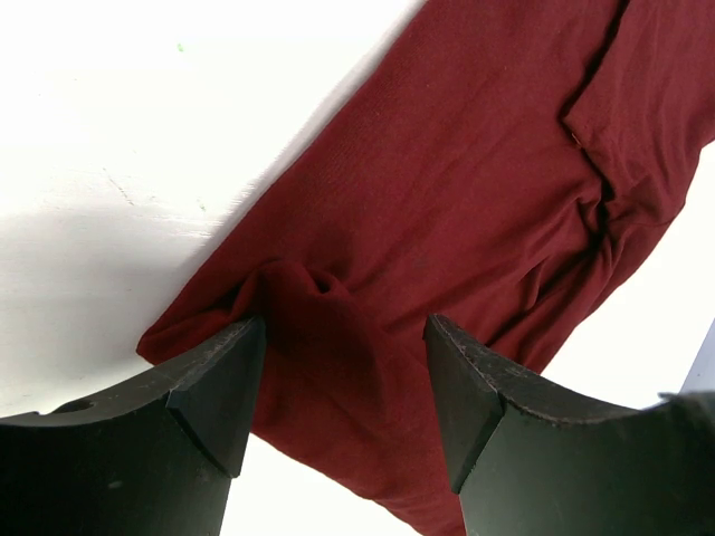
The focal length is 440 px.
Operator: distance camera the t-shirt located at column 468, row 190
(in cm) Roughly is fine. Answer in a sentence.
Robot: Relative to the camera, the t-shirt located at column 468, row 190 sits at a depth of 19 cm.
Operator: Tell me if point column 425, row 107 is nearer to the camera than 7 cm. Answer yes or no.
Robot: No
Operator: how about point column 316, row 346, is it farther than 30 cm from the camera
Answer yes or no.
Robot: No
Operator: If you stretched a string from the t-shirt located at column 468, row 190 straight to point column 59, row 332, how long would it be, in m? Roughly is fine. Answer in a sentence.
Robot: The t-shirt located at column 468, row 190 and point column 59, row 332 are 0.16 m apart.
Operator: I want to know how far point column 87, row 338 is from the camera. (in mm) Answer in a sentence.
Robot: Along the camera's viewing axis, point column 87, row 338 is 130 mm out.
